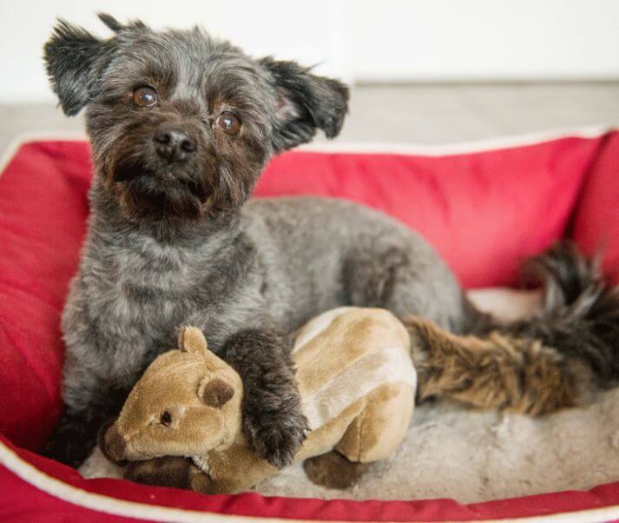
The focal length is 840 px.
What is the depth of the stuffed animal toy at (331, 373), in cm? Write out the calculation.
Endpoints: (106, 430), (413, 414)
Real size ≈ 20.2 cm
Size in the image = sqrt((413 - 106)^2 + (430 - 414)^2) = 307 px
Depth = focal length * real size / size in the image = 840 * 20.2 / 307 = 55.3 cm
